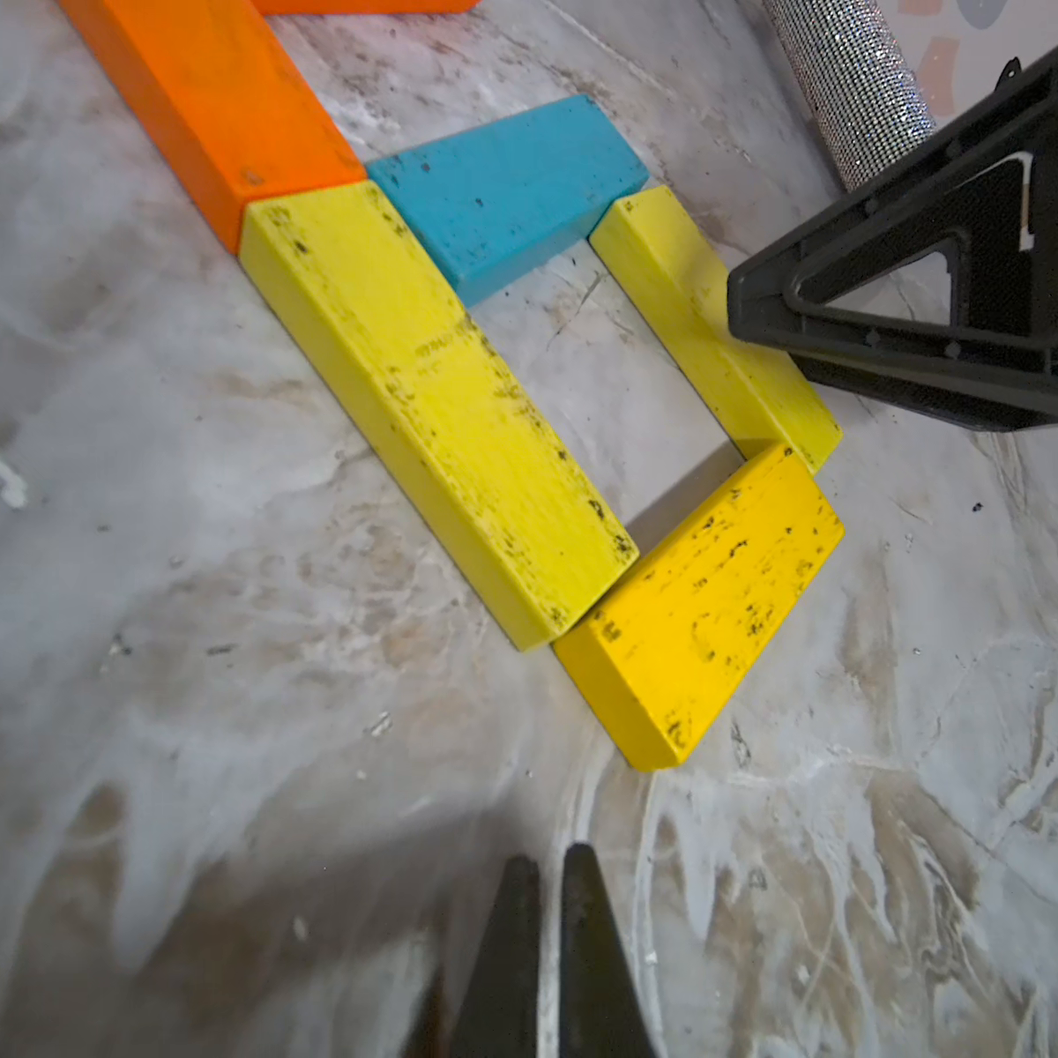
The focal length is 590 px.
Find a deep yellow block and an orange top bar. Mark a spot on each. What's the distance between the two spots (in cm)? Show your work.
Deep yellow block: at (336, 262), depth ≈ 10.7 cm
Orange top bar: at (195, 60), depth ≈ 10.7 cm
Gap in the image plane ≈ 4.2 cm
Depth gap = 10.7 − 10.7 = 0.0 cm
Distance = √(gap in the image plane² + depth gap²) = √(4.2² + 0.0²) = 4.2 cm
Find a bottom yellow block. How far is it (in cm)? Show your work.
Pixel: (671, 641)
Edges: (656, 548), (759, 654)
Apparent span = √((759 − 656)² + (654 − 548)²) = 148 px
Real span ≈ 3.1 cm
Distance from the camera = focal length × real span ÷ apparent span = 590 × 3.1 ÷ 148 = 12.4 cm
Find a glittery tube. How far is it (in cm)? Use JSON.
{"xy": [841, 49], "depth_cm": 27.7}
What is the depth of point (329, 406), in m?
0.112
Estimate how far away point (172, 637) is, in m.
0.087
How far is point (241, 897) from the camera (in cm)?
8.1
